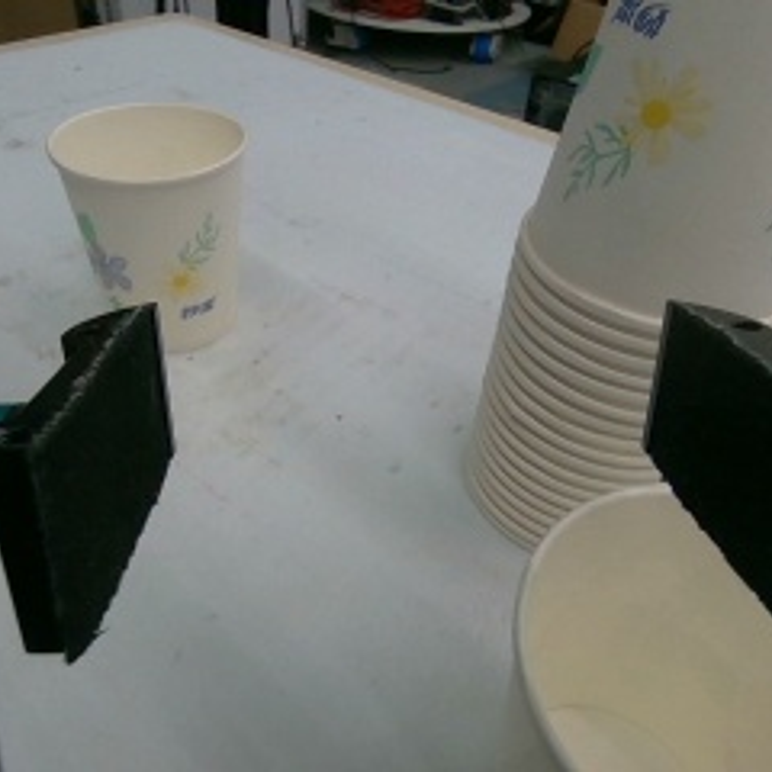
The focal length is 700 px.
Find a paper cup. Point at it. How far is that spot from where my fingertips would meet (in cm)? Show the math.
Where the fingertips would meet: at (408, 425), depth ≈ 11.2 cm
Paper cup: at (143, 156), depth ≈ 28.8 cm
Ahead = object depth - fingertip depth = 28.8 - 11.2 = 17.6 cm
Right of the fingertips ≈ -9.5 cm
Down from the fingertips ≈ -10.1 cm
Straight-line distance = sqrt(ahead^2 + right^2 + down^2) = sqrt(17.6^2 + (-9.5)^2 + (-10.1)^2) = 22.4 cm
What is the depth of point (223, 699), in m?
0.182
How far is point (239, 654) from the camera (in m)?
0.192
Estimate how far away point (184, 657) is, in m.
0.191
